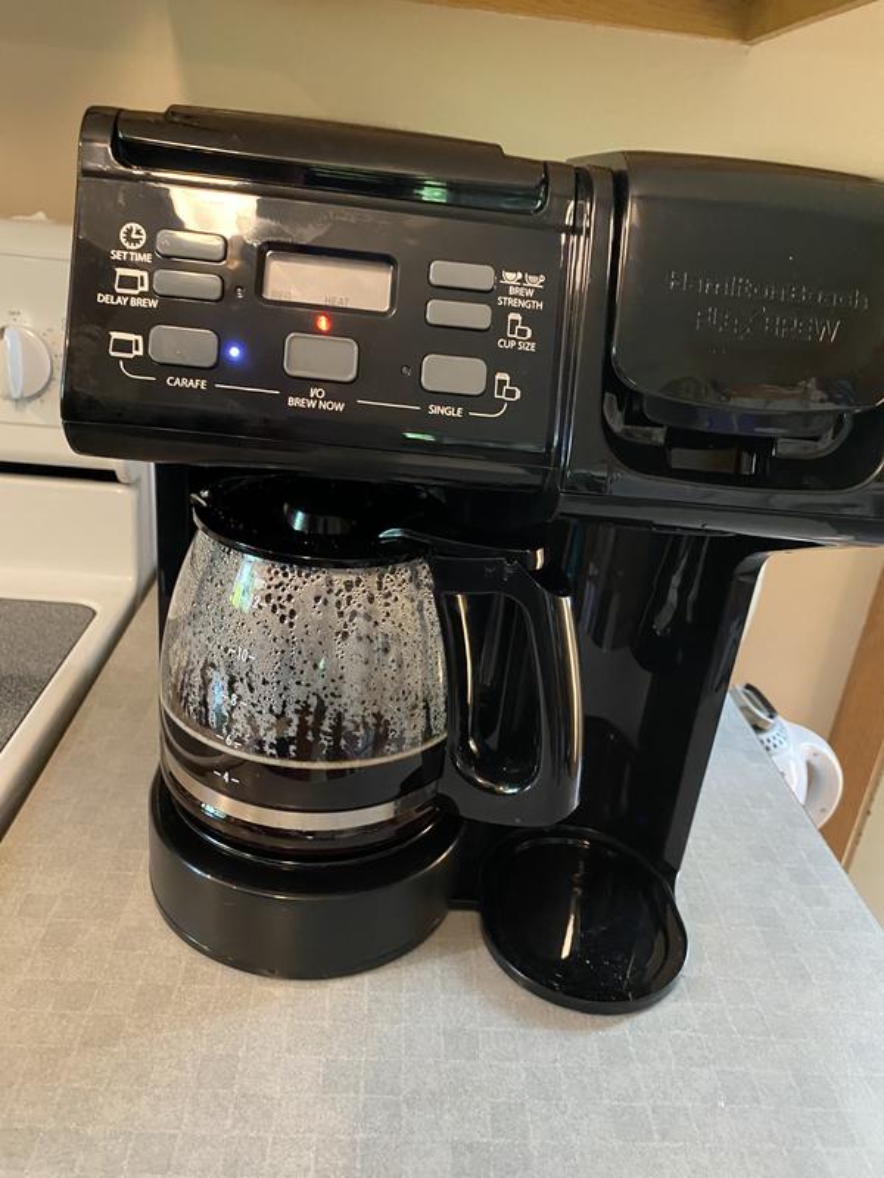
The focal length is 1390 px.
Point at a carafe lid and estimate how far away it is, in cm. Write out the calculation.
Pixel: (310, 519)
Edges: (195, 510), (419, 548)
Size in the image = sqrt((419 - 195)^2 + (548 - 510)^2) = 227 px
True size: about 10.2 cm
Depth = focal length * true size / size in the image = 1390 * 10.2 / 227 = 62.5 cm
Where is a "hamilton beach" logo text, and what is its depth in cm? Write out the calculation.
Pixel: (763, 309)
Edges: (668, 290), (867, 309)
Size in the image = sqrt((867 - 668)^2 + (309 - 290)^2) = 200 px
True size: about 7.7 cm
Depth = focal length * true size / size in the image = 1390 * 7.7 / 200 = 53.5 cm
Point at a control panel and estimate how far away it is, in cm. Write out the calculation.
Pixel: (316, 323)
Edges: (72, 309), (563, 332)
Size in the image = sqrt((563 - 72)^2 + (332 - 309)^2) = 492 px
True size: about 18.8 cm
Depth = focal length * true size / size in the image = 1390 * 18.8 / 492 = 53.1 cm
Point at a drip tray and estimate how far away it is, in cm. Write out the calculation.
Pixel: (582, 921)
Edges: (485, 863), (675, 978)
Size in the image = sqrt((675 - 485)^2 + (978 - 863)^2) = 222 px
True size: about 11.3 cm
Depth = focal length * true size / size in the image = 1390 * 11.3 / 222 = 70.8 cm
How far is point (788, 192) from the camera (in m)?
0.541
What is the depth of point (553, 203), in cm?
54.1
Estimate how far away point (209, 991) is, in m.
0.643
